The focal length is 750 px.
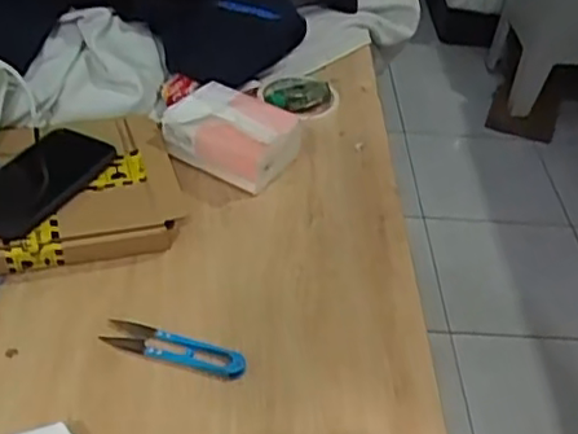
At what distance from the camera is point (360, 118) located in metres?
0.883

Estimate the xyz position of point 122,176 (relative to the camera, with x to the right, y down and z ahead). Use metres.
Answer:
(-0.163, -0.039, 0.722)

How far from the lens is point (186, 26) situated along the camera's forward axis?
872 millimetres

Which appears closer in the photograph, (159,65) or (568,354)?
(159,65)

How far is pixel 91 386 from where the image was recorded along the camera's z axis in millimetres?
568

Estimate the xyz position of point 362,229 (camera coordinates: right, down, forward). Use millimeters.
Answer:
(72, 13, 734)

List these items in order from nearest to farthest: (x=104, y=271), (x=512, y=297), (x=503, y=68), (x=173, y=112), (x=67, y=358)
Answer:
1. (x=67, y=358)
2. (x=104, y=271)
3. (x=173, y=112)
4. (x=512, y=297)
5. (x=503, y=68)

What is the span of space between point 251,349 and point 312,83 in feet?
1.329

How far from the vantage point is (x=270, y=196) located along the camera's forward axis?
0.759 meters

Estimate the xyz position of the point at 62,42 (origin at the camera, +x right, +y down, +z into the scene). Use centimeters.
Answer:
(-24.1, -18.6, 79.2)

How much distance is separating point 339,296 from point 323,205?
113 mm

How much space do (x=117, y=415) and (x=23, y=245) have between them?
0.591 feet

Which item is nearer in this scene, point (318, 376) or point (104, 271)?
point (318, 376)

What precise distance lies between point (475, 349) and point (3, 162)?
1290 millimetres

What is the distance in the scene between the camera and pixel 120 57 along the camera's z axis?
806 millimetres

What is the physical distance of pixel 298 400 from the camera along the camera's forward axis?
577 millimetres

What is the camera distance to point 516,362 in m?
1.714

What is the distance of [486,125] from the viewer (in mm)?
2357

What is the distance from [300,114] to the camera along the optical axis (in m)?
0.838

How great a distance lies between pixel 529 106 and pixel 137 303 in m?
1.935

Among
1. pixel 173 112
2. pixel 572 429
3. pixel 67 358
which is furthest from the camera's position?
pixel 572 429

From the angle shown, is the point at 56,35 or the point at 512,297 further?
the point at 512,297

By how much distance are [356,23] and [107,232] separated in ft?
1.810
